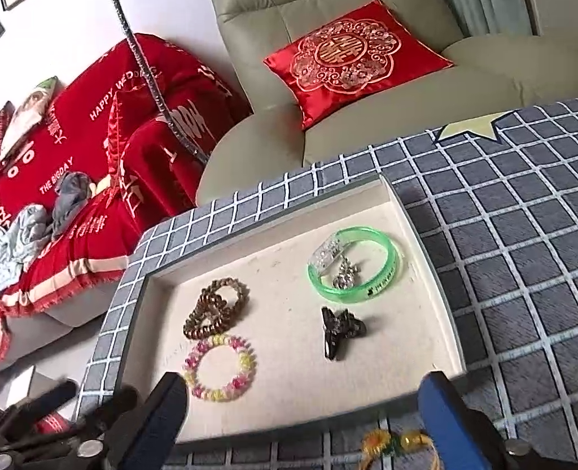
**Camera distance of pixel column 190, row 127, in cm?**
It's about 110.0 centimeters away.

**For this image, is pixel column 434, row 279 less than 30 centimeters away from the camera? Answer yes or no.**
yes

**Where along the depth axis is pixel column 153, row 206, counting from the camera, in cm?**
About 94.3 centimeters from the camera.

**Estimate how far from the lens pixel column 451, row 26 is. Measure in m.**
It's 0.942 meters away.

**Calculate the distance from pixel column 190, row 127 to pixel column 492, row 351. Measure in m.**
Around 1.112 meters, point to point.

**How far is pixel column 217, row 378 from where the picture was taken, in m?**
0.270 meters.

